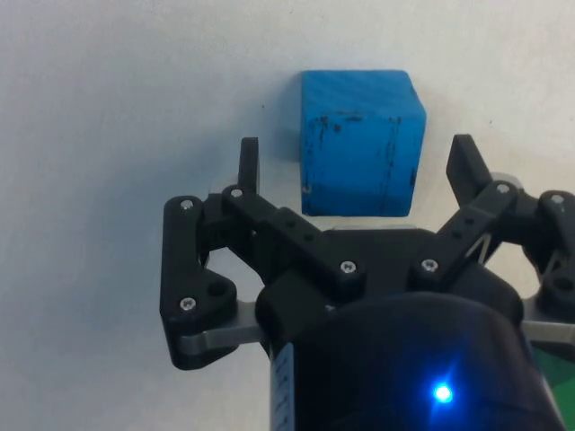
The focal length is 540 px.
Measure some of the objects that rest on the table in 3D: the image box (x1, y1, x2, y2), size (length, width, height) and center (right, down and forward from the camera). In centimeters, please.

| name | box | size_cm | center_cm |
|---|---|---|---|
| blue wooden block | [301, 71, 426, 216] | [4.8, 4.7, 5.4] | [3.0, -3.5, 24.8] |

